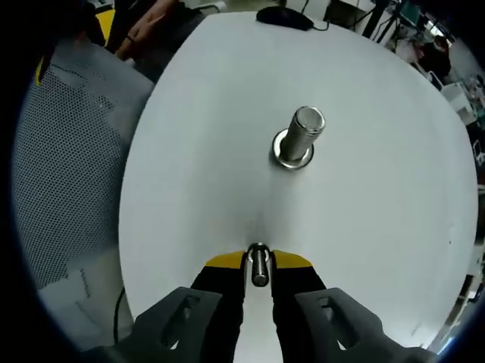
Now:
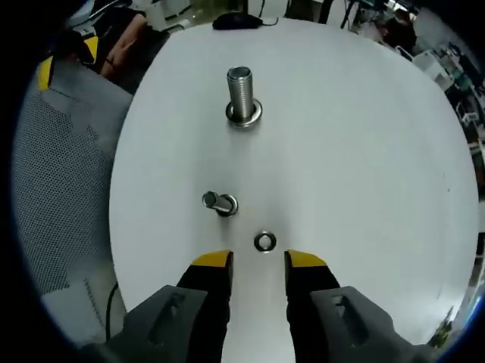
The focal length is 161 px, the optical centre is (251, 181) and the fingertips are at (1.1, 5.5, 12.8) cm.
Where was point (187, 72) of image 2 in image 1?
[221, 68]
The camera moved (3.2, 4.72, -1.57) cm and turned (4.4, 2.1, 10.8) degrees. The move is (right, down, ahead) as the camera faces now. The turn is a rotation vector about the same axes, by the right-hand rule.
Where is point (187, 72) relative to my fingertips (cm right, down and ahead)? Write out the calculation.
Same point in image 1: (221, 68)
Lens distortion: too large to triangulate
Depth ≈ 19.1 cm
Right of the camera ≈ -9.9 cm
Down from the camera ≈ -16.8 cm
Offset = (right, down, depth) − fingertips = (-9.9, -16.8, 19.1) − (1.1, 5.5, 12.8) = (-11.0, -22.3, 6.3) cm
Is that point where the fingertips would close? no
